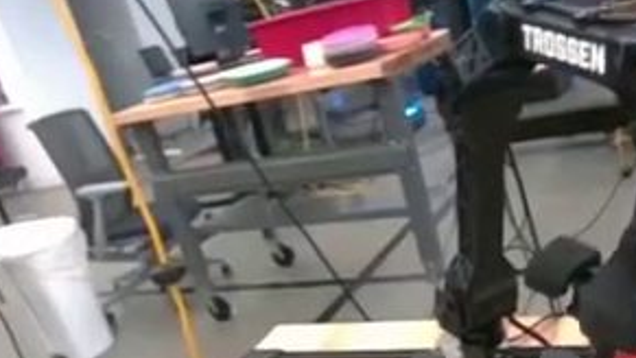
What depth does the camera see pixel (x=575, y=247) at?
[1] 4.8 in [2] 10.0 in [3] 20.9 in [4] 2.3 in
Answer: 3
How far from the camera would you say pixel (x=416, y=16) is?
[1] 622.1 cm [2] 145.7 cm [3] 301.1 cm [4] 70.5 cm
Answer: 3
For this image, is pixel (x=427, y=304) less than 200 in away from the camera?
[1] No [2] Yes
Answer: 2
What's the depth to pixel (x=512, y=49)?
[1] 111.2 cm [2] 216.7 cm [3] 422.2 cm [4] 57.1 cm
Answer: 4
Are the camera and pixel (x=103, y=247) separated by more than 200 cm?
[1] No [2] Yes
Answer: 2
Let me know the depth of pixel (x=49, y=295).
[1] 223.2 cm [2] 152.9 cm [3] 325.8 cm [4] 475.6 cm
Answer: 3
